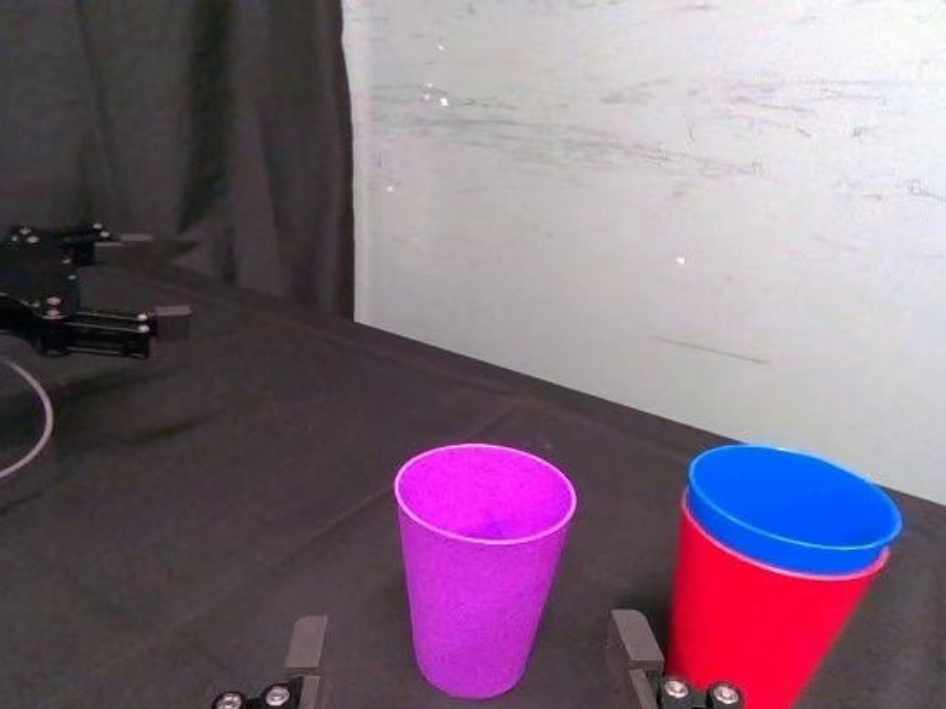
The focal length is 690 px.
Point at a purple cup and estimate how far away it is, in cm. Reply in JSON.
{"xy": [484, 564], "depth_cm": 21.8}
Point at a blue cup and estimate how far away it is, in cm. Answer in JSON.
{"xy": [792, 507], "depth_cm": 25.5}
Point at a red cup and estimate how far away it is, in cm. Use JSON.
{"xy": [758, 623], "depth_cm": 21.7}
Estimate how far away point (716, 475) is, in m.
0.253
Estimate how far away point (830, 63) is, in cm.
58.4
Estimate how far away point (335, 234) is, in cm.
92.7
